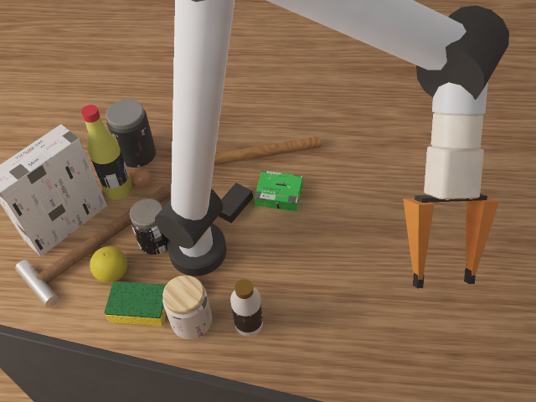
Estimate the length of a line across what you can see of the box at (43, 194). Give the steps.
Real size ≈ 17.2 cm
Edges: (10, 217), (89, 164)
Apparent size = √((89 − 10)² + (217 − 164)²) = 95 px
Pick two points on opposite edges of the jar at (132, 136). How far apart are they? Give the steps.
Real size ≈ 14.7 cm
Edges: (120, 100), (142, 165)
Apparent size = √((142 − 120)² + (165 − 100)²) = 69 px
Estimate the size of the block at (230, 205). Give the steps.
Real size ≈ 8.1 cm
Edges: (221, 217), (246, 187)
Apparent size = √((246 − 221)² + (217 − 187)²) = 39 px
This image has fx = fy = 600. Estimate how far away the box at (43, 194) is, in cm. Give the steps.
Distance = focal length × real size ÷ apparent size = 600 × 17.2 ÷ 95 = 108.6 cm
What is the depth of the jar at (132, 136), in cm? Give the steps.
Distance = focal length × real size ÷ apparent size = 600 × 14.7 ÷ 69 = 127.8 cm
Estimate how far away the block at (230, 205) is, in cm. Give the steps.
Distance = focal length × real size ÷ apparent size = 600 × 8.1 ÷ 39 = 124.6 cm
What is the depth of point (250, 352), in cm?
104.9
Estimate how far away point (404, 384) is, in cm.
100.5
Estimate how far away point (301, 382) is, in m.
1.014
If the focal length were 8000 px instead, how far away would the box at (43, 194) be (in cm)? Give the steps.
Distance = focal length × real size ÷ apparent size = 8000 × 17.2 ÷ 95 = 1448.4 cm
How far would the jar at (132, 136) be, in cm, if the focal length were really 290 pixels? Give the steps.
Distance = focal length × real size ÷ apparent size = 290 × 14.7 ÷ 69 = 61.8 cm
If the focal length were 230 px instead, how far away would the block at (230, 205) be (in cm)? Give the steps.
Distance = focal length × real size ÷ apparent size = 230 × 8.1 ÷ 39 = 47.8 cm
